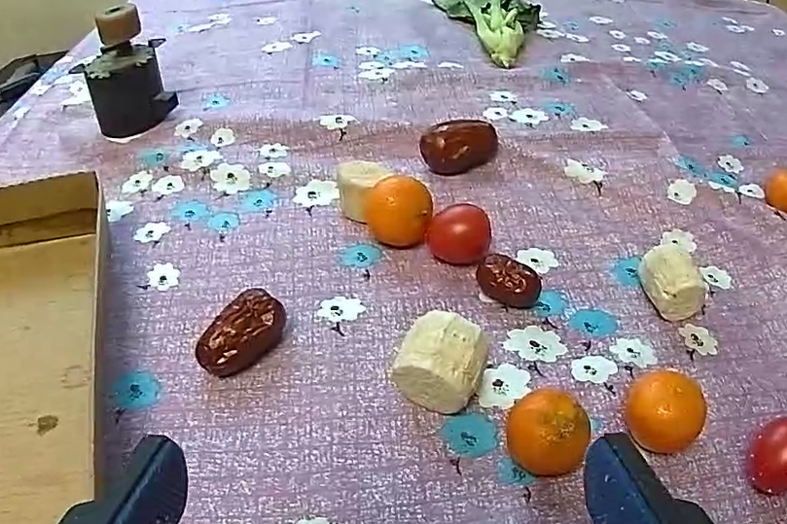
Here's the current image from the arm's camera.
Q: To keep a tool well away from the red tomato located at (459, 233), on which side of the orange located at (664, 404) should it wait, right or left in the image?
A: right
Q: If this photo were rotated a quarter turn clockwise, would the red tomato located at (459, 233) end up below or above the orange located at (664, 404)?
A: above
Q: Sweeping upward from the bottom border of the picture, would the red tomato located at (459, 233) be reached after the orange located at (664, 404)?
A: yes
